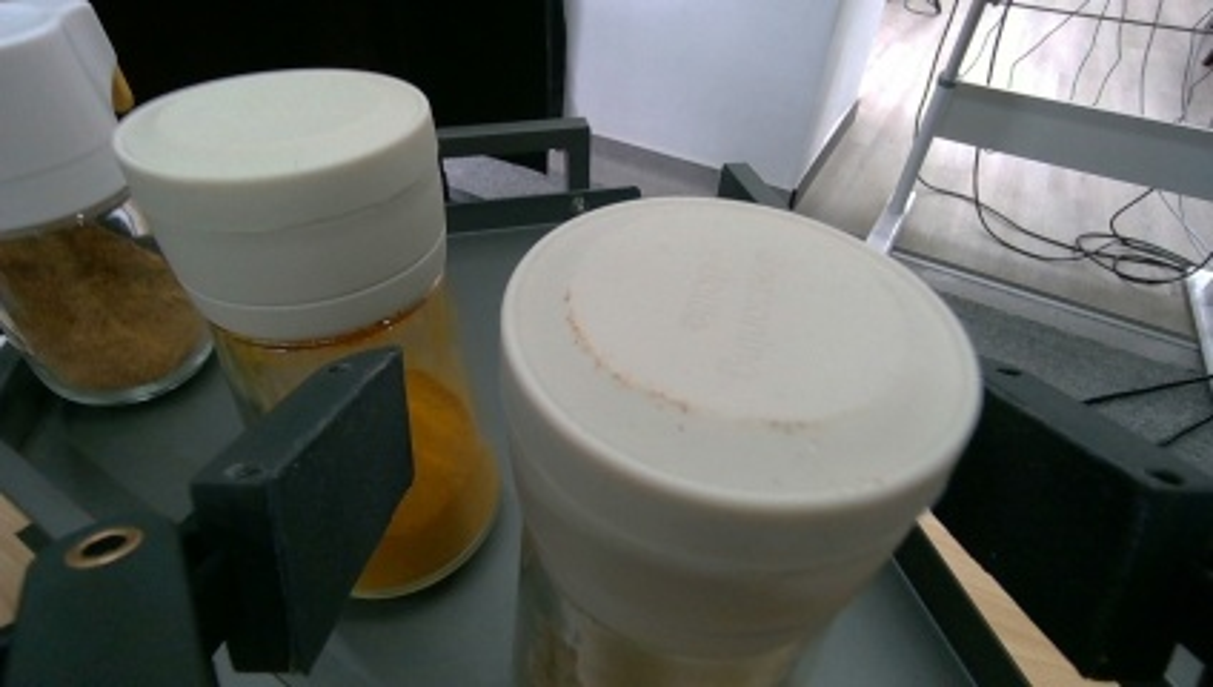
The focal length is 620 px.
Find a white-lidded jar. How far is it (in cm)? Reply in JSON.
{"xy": [742, 382], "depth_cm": 7.3}
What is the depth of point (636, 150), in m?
2.172
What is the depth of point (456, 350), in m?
0.143
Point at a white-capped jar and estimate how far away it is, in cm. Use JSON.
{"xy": [278, 161], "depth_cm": 9.8}
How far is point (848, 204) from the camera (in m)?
2.069
